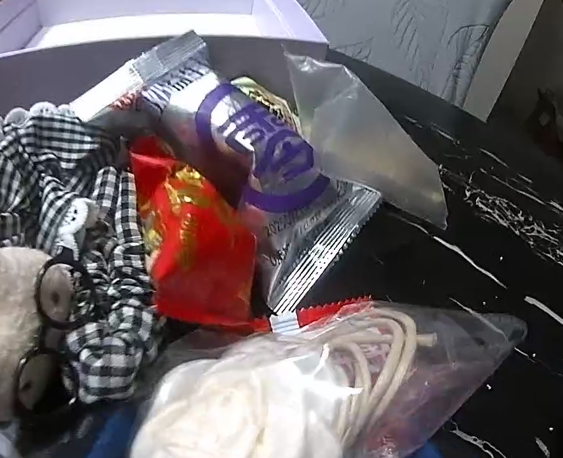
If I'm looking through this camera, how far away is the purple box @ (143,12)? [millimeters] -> about 333mm
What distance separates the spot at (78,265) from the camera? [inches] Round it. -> about 4in
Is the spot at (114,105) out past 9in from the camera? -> no
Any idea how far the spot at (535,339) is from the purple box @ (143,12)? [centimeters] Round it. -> about 40cm
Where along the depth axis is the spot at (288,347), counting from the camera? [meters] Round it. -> about 0.10m
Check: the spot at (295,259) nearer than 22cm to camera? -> yes
